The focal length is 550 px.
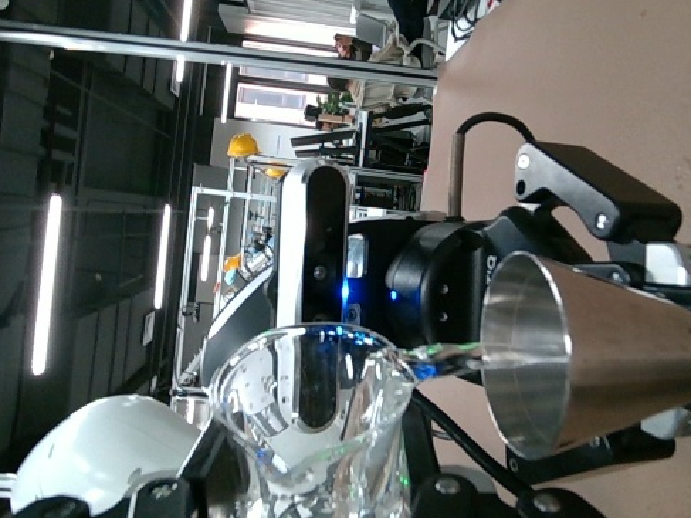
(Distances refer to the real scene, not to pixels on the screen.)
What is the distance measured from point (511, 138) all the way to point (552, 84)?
0.144 meters

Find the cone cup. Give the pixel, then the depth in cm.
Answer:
(595,352), 11.2 cm

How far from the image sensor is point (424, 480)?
0.397 feet

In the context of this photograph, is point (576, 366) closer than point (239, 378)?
Yes

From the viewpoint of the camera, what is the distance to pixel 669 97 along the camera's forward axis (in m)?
0.444

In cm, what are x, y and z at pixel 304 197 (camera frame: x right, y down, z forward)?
(-1.8, -2.7, 23.8)

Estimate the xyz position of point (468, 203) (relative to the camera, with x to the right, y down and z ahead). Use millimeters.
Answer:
(231, -104, 1022)

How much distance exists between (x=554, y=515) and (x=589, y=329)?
0.037 m

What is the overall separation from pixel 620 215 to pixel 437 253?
91 millimetres

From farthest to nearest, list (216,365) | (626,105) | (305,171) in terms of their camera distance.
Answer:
(626,105), (216,365), (305,171)

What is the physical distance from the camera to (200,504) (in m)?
0.123

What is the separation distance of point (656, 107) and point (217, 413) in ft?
1.540

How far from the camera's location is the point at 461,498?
0.370ft

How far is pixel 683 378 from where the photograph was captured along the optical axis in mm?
124

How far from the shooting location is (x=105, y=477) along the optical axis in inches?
17.89

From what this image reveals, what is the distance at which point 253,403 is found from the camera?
150 millimetres

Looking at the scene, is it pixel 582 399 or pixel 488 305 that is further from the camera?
pixel 488 305

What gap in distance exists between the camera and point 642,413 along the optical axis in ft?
0.408

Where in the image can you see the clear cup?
(312,447)
